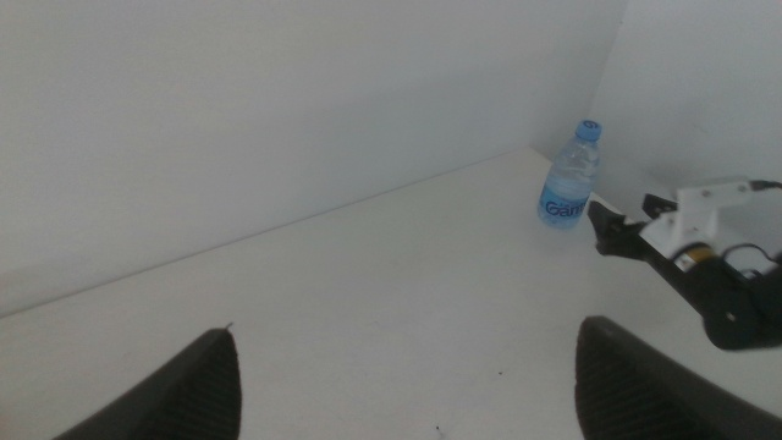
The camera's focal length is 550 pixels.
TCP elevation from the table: 0.422 metres.
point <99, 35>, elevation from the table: 0.308 metres.
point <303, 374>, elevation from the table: 0.000 metres.
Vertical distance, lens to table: 0.523 metres.
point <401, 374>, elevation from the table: 0.000 metres.
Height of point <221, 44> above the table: 0.278 metres.
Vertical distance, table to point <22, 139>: 0.219 metres.
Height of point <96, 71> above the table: 0.273 metres.
